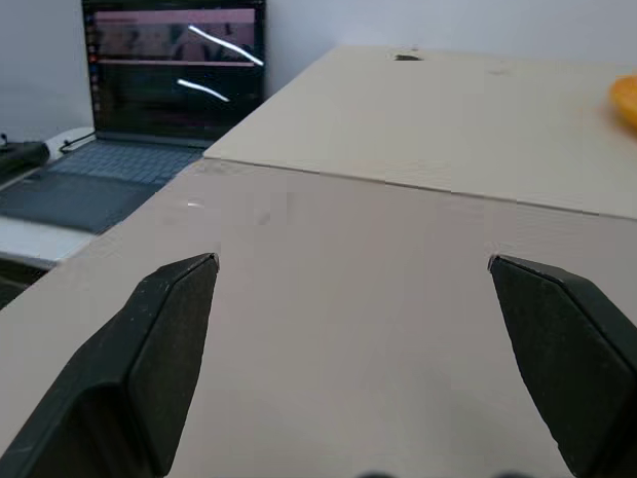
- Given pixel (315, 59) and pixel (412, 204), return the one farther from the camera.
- Pixel (315, 59).
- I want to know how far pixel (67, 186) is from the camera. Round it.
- 55 cm.
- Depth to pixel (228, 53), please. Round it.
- 67 cm.
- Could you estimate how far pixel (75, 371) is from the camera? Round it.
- 6 cm.
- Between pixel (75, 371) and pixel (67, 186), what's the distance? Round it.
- 59 cm.
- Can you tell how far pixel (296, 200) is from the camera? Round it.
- 29 cm.
